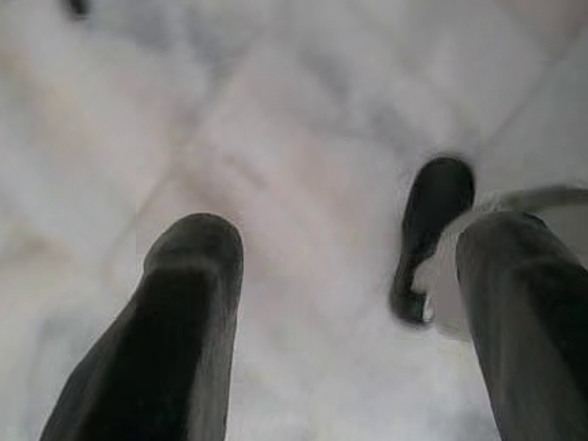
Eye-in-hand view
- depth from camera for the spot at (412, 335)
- The z-distance from the camera to the spot at (412, 335) is 24 in.
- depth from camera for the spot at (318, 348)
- The z-distance from the camera to the spot at (318, 348) is 24 in.
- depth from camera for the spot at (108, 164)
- The z-distance from the camera to the spot at (108, 164) is 25 in.
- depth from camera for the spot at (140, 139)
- The z-distance from the camera to the spot at (140, 139) is 25 in.
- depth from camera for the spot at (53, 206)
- The z-distance from the camera to the spot at (53, 206) is 25 in.
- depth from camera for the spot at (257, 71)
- The z-distance from the camera to the spot at (257, 71) is 24 in.
